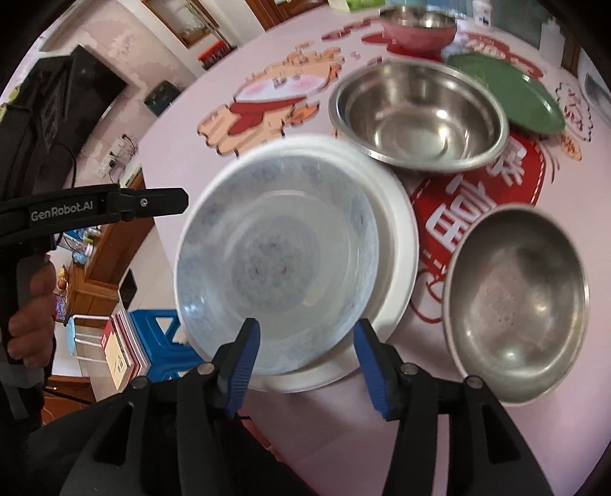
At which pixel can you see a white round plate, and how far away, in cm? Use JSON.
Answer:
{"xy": [401, 244], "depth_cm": 14.8}

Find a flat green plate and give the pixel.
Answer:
[508,95]

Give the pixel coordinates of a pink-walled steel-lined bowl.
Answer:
(418, 28)

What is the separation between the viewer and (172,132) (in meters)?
0.368

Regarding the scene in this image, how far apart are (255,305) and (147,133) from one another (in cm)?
59.8

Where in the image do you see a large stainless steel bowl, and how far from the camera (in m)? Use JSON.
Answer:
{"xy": [420, 114], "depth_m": 0.180}

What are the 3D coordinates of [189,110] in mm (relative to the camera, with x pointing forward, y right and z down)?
(374, -251, -327)

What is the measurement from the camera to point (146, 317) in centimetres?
71.5

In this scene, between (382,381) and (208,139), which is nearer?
(382,381)

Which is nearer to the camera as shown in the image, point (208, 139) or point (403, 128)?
point (403, 128)

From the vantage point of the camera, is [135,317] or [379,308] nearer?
[379,308]

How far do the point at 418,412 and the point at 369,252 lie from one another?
114 mm

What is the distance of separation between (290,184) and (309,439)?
8.64 inches

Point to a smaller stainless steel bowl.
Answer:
(515, 305)

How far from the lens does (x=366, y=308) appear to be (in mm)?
149

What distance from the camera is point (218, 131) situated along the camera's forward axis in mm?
294

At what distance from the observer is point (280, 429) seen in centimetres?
15.9

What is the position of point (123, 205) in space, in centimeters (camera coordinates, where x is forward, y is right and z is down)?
(9.1, -9.5, -3.0)

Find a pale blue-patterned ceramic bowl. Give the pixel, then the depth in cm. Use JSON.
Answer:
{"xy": [274, 263], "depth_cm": 19.4}

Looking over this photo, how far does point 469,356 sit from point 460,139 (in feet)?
0.614

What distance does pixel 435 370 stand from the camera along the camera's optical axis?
0.133 meters

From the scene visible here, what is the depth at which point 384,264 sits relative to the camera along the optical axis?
15.3cm

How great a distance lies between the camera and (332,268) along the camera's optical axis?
17.5 cm
